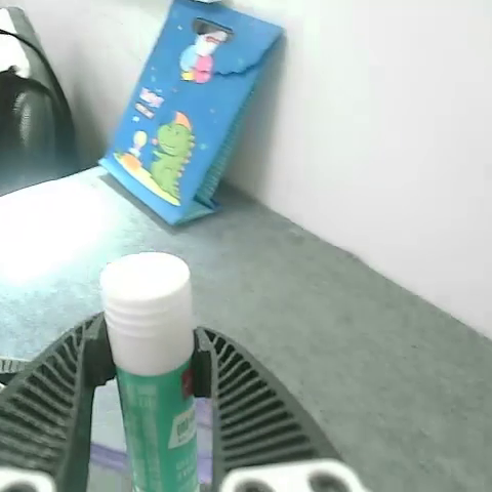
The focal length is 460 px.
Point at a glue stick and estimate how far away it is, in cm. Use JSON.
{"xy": [146, 286], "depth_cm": 10.9}
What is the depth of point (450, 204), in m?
0.457
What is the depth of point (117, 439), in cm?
37.4
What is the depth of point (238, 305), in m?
0.491
